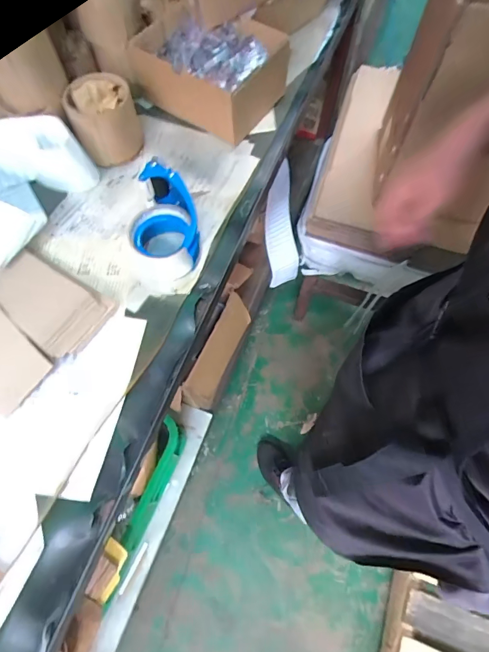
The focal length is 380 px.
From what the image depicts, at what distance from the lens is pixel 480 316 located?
0.216 metres

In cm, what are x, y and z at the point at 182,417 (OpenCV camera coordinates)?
(-13.8, 20.4, 85.2)

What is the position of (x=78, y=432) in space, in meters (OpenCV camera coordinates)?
(-0.191, 0.123, 0.439)

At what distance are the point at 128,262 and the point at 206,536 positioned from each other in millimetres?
881

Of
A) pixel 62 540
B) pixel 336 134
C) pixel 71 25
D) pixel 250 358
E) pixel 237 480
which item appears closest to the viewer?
pixel 62 540

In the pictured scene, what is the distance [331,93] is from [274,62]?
24.25 inches

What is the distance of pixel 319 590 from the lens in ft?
3.300

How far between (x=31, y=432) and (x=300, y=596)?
0.914 metres

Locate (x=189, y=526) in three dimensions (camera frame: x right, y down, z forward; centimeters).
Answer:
(-15.5, 56.4, 106.9)

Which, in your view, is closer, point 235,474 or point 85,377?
point 85,377

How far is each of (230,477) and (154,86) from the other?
101.0cm

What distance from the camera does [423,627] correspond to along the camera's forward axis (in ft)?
3.001

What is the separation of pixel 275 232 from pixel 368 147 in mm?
288

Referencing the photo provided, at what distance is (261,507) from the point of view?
1.080 metres

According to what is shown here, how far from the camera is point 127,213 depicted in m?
0.554

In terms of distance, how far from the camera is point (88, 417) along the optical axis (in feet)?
1.460

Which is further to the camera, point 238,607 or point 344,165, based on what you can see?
point 238,607

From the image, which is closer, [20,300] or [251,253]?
[20,300]

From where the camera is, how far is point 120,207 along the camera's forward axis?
55.7 cm

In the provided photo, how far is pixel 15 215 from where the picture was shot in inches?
18.40

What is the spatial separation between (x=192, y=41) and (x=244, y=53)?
0.079m

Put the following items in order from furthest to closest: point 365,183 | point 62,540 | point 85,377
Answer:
1. point 365,183
2. point 85,377
3. point 62,540

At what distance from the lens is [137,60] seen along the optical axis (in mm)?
566
